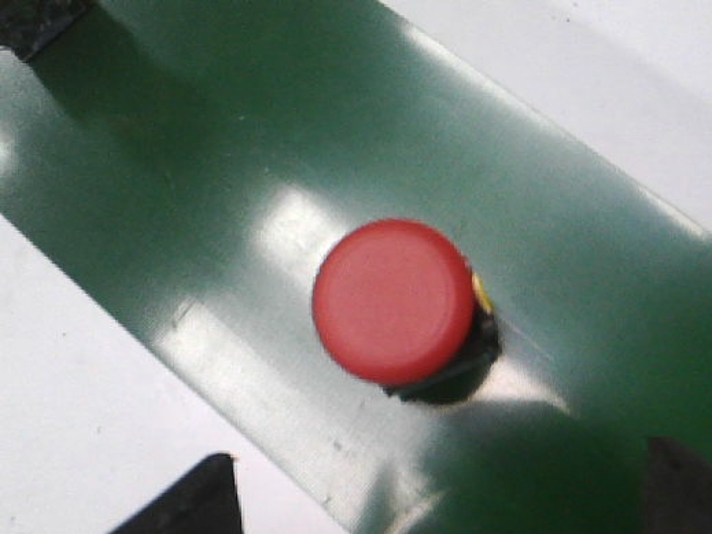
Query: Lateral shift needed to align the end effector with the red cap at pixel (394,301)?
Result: It's 12 millimetres left.
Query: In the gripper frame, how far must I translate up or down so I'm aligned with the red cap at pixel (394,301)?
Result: It's 24 millimetres up.
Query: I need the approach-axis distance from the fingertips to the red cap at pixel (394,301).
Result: It's 33 millimetres.
